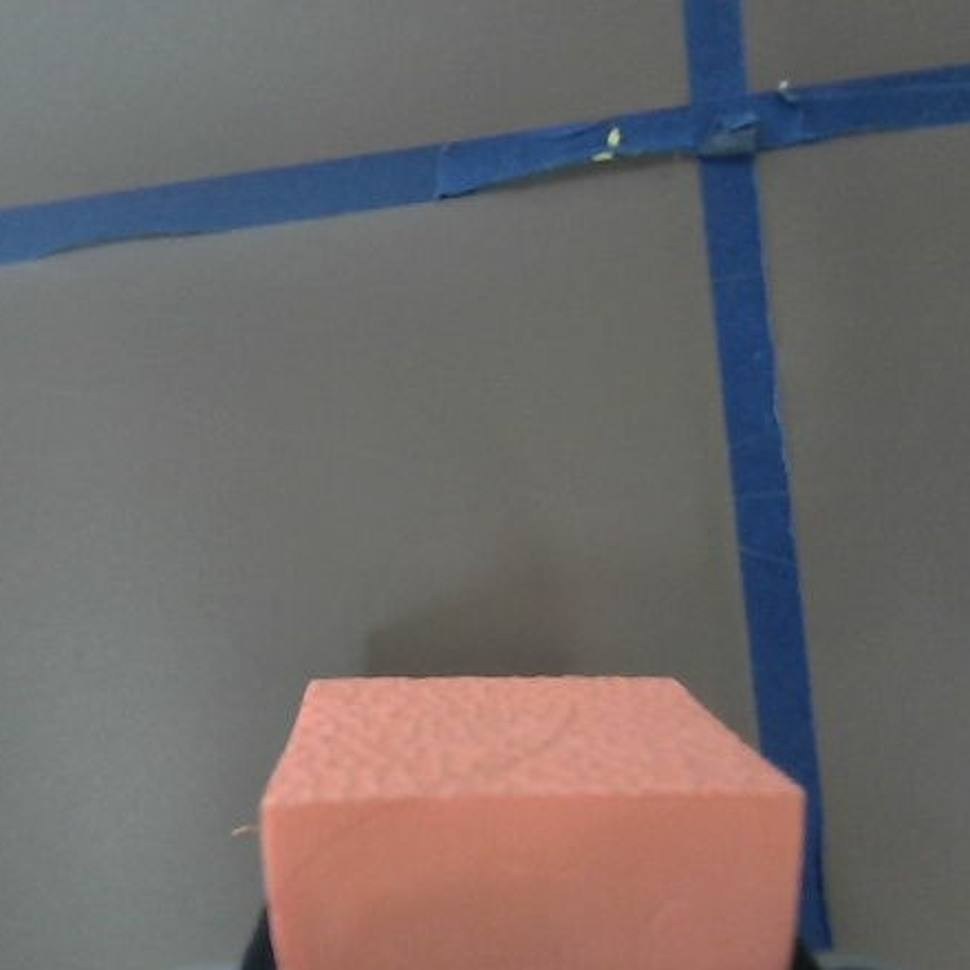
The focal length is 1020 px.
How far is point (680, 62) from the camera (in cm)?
18.0
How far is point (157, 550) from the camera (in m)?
0.19
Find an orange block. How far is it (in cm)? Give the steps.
Pixel: (530, 865)
Endpoints: (265, 867), (799, 867)
Size in pixels = 799 − 265 = 534 px
Physical size ≈ 5.8 cm
Depth = focal length × physical size / size in pixels = 1020 × 5.8 / 534 = 11.1 cm
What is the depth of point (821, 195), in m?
0.18
